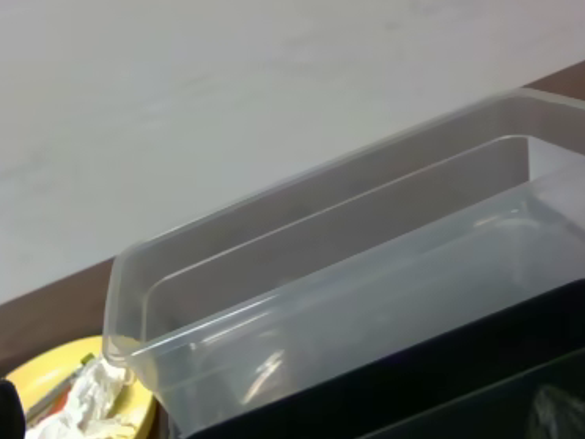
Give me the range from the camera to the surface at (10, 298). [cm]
Around 60 cm.
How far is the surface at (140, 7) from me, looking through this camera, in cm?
It's 53 cm away.
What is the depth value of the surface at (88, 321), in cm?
Around 50 cm.
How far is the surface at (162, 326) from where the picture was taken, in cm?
I'd estimate 36 cm.
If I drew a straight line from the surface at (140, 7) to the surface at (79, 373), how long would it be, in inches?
Around 14 in, point to point.
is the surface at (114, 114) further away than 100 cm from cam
No
